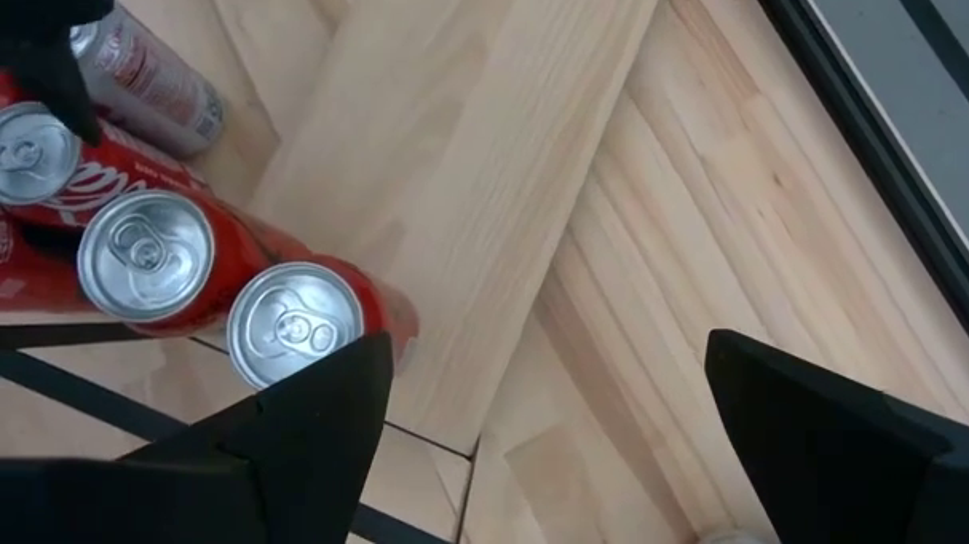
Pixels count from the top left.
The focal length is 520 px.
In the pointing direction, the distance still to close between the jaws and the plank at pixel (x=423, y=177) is 24.5 centimetres.
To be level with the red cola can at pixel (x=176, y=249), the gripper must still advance 10.2 centimetres.
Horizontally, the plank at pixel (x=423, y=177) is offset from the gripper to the left.
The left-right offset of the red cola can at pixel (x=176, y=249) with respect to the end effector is 14.6 centimetres left.
